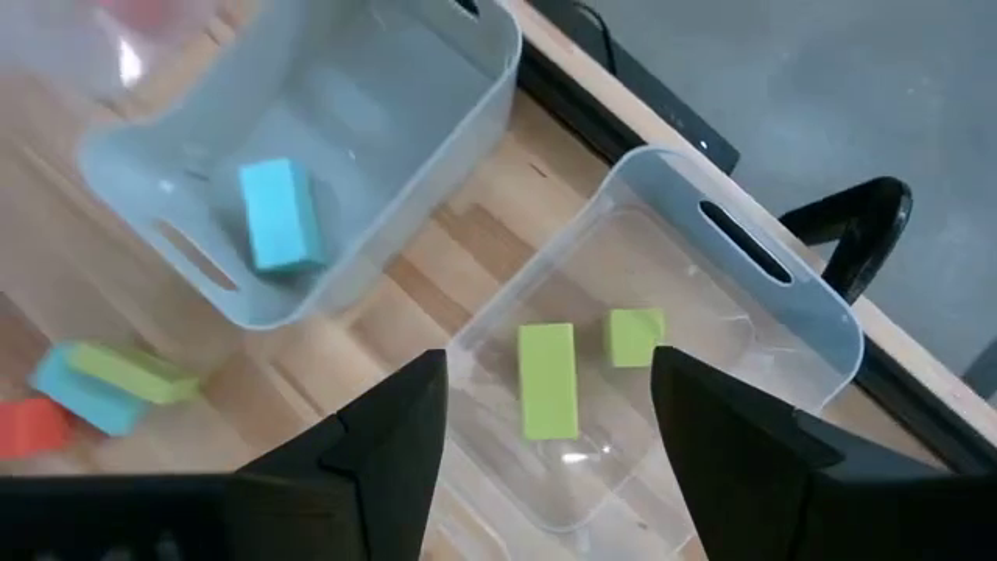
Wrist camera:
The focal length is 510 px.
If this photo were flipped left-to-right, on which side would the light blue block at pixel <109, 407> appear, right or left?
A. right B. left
A.
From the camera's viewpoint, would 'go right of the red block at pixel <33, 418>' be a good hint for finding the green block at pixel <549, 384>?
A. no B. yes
B.
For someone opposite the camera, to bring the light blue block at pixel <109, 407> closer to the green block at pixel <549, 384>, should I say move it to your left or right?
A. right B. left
B.
